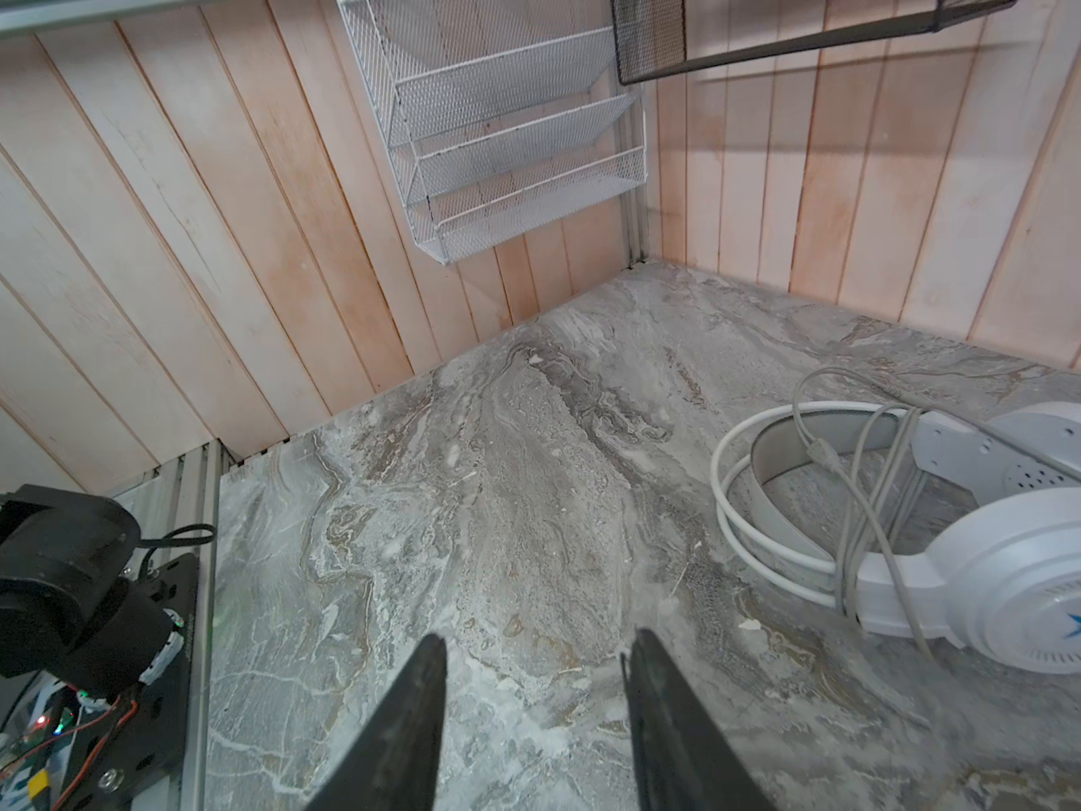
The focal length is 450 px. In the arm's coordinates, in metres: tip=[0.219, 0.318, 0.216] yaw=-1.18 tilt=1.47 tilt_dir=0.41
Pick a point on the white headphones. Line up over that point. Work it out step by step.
White headphones: pixel (1038, 581)
Spot straight below the gripper: below the picture
Error right in the picture ≈ 0.201 m
Error up in the picture ≈ 0.071 m
Picture right, in the arm's axes = (cos(yaw), sin(yaw)) = (cos(-1.18), sin(-1.18)) = (0.381, -0.925)
Picture up, in the arm's axes = (-sin(yaw), cos(yaw)) = (0.925, 0.381)
Move = error right · picture right + error up · picture up = 0.201 · (0.381, -0.925) + 0.071 · (0.925, 0.381) = (0.142, -0.159) m
Goal = tip + move = (0.219, 0.318) + (0.142, -0.159) = (0.361, 0.159) m
Length of the move = √(0.142² + (-0.159)²) = 0.213 m
Lined up before moving (within 0.02 m)? 0.213 ≥ 0.02, so no
